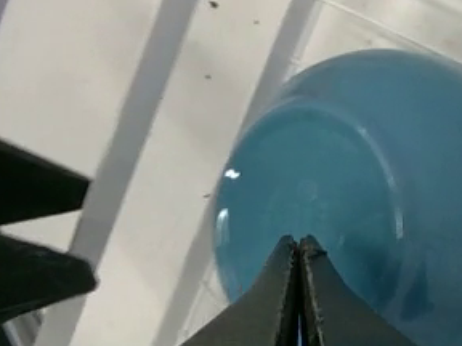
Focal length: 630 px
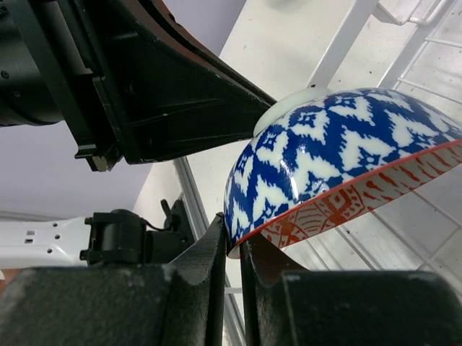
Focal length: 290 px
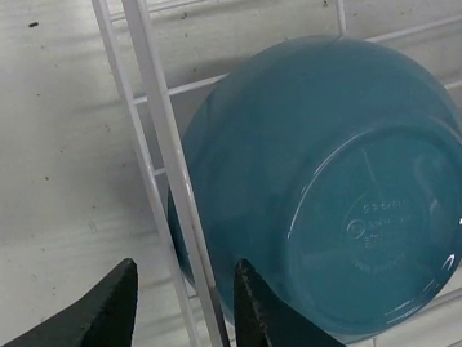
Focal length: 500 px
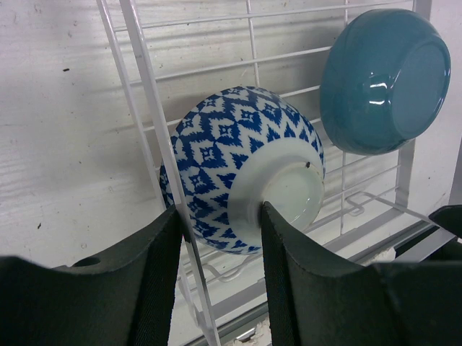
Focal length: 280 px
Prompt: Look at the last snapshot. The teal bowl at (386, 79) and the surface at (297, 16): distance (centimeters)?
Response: The distance separating the teal bowl at (386, 79) and the surface at (297, 16) is roughly 9.9 cm.

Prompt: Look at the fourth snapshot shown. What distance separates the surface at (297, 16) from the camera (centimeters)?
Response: Looking through the camera, the surface at (297, 16) is about 23.7 cm away.

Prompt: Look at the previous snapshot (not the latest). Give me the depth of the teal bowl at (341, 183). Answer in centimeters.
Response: From the lens, the teal bowl at (341, 183) is about 14.9 cm away.

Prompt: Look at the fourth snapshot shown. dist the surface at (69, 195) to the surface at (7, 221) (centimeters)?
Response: A string stretched from the surface at (69, 195) to the surface at (7, 221) would measure 3.8 cm.

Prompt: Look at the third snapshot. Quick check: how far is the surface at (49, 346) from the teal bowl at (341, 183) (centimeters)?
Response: The actual distance between the surface at (49, 346) and the teal bowl at (341, 183) is close to 9.5 cm.

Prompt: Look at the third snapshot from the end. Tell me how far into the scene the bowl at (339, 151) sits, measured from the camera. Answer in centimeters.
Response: The distance between the lens and the bowl at (339, 151) is 8.3 cm.

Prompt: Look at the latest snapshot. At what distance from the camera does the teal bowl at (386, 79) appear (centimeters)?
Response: The depth of the teal bowl at (386, 79) is 18.7 cm.

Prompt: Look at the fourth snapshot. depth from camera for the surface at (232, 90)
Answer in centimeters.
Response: Along the camera's viewing axis, the surface at (232, 90) is 17.4 cm out.

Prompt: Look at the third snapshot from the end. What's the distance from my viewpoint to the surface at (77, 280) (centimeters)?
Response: The distance from the camera to the surface at (77, 280) is 3.3 cm.

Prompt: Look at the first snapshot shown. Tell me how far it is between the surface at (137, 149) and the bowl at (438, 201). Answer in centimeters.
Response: Going straight from the surface at (137, 149) to the bowl at (438, 201) covers 10.8 cm.

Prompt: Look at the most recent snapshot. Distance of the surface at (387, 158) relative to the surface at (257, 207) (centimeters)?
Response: A string stretched from the surface at (257, 207) to the surface at (387, 158) would measure 28.9 cm.

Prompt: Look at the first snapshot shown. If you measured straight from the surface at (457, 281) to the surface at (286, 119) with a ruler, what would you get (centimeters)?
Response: The direct distance between the surface at (457, 281) and the surface at (286, 119) works out to 6.2 cm.

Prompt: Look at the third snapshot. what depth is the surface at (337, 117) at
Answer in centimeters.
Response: Along the camera's viewing axis, the surface at (337, 117) is 15.1 cm out.

